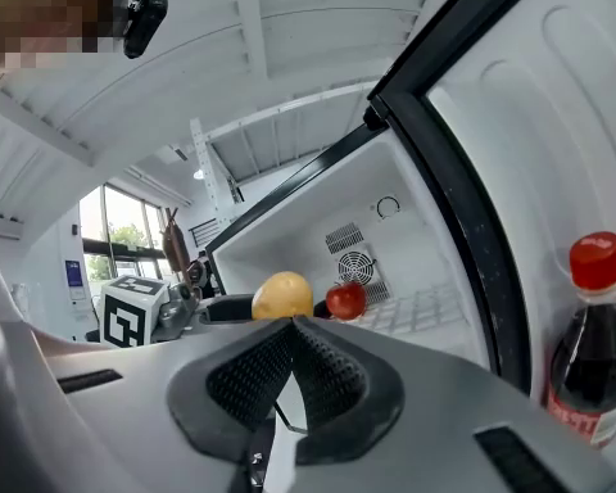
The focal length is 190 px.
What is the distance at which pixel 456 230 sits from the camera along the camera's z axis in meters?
0.131

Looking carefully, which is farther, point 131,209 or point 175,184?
point 175,184

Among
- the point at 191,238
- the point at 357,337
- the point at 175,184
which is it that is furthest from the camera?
the point at 191,238

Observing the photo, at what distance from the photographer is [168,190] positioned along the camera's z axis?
190.73 inches

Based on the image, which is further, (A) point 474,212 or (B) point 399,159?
(B) point 399,159

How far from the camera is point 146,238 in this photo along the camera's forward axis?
4.375m

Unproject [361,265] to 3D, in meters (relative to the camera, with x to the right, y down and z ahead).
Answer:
(0.117, 0.042, 0.423)

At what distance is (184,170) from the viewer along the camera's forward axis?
14.747 feet

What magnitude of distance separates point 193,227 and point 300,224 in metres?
6.891

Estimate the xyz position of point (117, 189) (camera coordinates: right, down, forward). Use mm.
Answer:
(-4925, -1334, 3542)

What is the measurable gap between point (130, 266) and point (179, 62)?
4.637 m

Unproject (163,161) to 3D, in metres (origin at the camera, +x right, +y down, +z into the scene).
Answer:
(-3.602, -2.054, 3.785)

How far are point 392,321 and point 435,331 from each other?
0.090m

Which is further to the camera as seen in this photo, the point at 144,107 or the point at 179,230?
the point at 144,107

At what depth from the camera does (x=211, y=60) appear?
3.430 feet

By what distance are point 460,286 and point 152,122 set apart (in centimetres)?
221.5

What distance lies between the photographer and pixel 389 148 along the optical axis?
0.612ft

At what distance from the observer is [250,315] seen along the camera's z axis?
25.2cm

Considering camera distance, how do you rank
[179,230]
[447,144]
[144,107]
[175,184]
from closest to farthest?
[447,144] < [179,230] < [144,107] < [175,184]

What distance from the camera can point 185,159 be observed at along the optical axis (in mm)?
4109

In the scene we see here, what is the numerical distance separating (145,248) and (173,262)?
4.732 m

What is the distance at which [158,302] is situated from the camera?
0.535ft

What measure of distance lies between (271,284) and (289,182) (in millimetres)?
134
